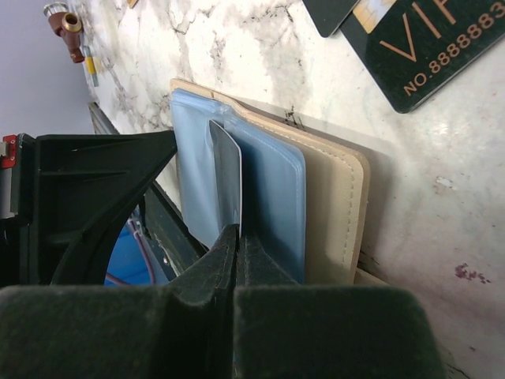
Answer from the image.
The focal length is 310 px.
Question: Does the end effector need a leftward or rightward shift to align with the thin dark credit card at (413, 45)?
Answer: right

Question: Would you need to slide right to line up with the black card at (328, 13)? Write 1 for yes and 0 for no.
Answer: 1

Question: How much more must the gripper move forward for its fingers to be level with the black card at (328, 13)?
Answer: around 1.0 cm

